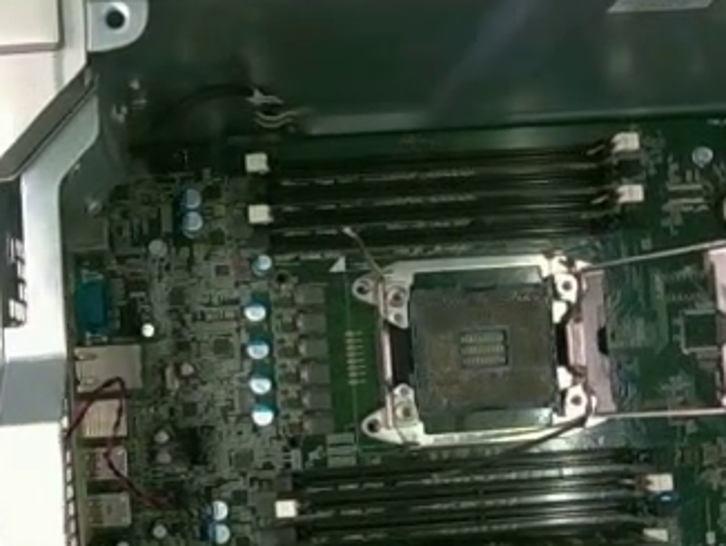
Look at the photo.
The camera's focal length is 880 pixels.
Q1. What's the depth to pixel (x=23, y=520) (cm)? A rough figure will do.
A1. Close to 19 cm.

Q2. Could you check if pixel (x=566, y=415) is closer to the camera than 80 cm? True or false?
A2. true

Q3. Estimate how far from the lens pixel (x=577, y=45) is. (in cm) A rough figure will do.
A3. 31 cm or so.

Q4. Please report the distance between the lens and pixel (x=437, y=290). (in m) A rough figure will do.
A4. That's 0.37 m.

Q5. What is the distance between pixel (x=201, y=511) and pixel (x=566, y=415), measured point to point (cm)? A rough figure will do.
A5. Estimated: 15 cm.

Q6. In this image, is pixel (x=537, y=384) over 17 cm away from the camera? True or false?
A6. true

